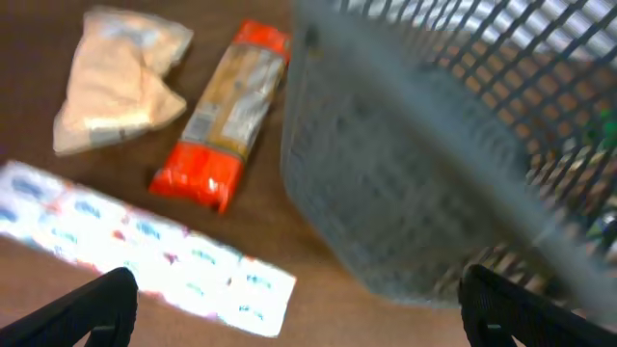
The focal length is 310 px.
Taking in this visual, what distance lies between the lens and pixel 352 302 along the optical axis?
35.4cm

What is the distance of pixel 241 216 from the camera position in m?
0.367

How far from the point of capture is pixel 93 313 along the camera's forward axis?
0.075 metres

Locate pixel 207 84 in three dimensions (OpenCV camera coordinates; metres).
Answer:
(-0.143, -0.126, 0.439)

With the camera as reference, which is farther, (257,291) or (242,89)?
(242,89)

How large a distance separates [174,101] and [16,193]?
181mm

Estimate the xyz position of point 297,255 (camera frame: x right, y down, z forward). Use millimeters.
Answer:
(-14, 95, 363)

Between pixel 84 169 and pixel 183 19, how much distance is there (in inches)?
10.84

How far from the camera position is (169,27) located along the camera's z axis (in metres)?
0.456

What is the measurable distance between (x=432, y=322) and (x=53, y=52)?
0.584 metres

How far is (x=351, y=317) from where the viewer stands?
13.64 inches

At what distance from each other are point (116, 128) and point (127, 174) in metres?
0.055

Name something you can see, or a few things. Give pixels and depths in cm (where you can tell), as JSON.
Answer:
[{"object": "container", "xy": [406, 164]}, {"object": "long white pack", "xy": [145, 256], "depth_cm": 26.5}]

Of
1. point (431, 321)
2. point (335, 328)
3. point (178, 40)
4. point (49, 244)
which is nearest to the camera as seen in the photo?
point (49, 244)

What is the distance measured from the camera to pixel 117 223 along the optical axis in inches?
10.61

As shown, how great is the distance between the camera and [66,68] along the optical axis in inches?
15.64

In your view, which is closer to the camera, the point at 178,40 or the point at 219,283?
the point at 219,283

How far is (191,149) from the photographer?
36.2 cm
